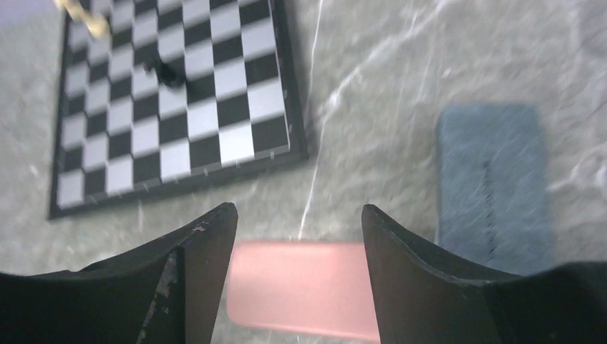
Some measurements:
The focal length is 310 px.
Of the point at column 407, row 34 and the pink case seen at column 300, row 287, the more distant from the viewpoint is the point at column 407, row 34.
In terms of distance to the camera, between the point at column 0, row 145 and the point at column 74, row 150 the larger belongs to the point at column 0, row 145.
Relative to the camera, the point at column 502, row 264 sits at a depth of 201 millimetres.
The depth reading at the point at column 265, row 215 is 296 millimetres.
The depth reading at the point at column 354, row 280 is 229 millimetres.
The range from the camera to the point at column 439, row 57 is 281 millimetres.
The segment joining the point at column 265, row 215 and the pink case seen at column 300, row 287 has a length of 82 millimetres.
